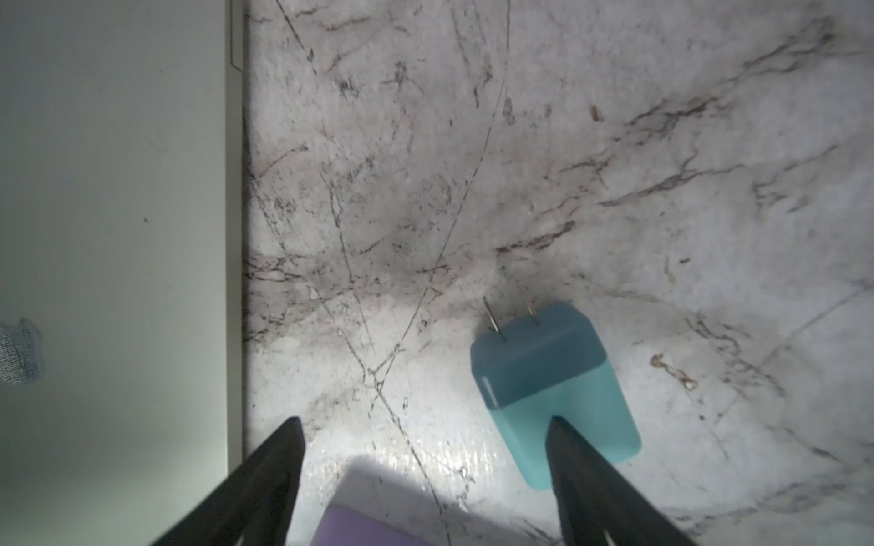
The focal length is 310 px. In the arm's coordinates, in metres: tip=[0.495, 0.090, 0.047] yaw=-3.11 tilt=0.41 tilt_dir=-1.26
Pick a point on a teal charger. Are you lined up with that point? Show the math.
Teal charger: pixel (553, 382)
Spot straight below the gripper: (438, 390)
Gap right in the picture ≈ 0.038 m
Gap up in the picture ≈ 0.018 m
Picture right, in the arm's axes = (cos(yaw), sin(yaw)) = (cos(-3.11), sin(-3.11)) = (-1.000, -0.032)
Picture up, in the arm's axes = (-sin(yaw), cos(yaw)) = (0.032, -1.000)
Move = gap right × picture right + gap up × picture up = 0.038 × (-1.000, -0.032) + 0.018 × (0.032, -1.000) = (-0.037, -0.019) m
Target = tip + move = (0.495, 0.090) + (-0.037, -0.019) = (0.458, 0.071) m
Length of the move = √((-0.037)² + (-0.019)²) = 0.042 m
Lined up (within 0.02 m)? 0.042 ≥ 0.02, so no
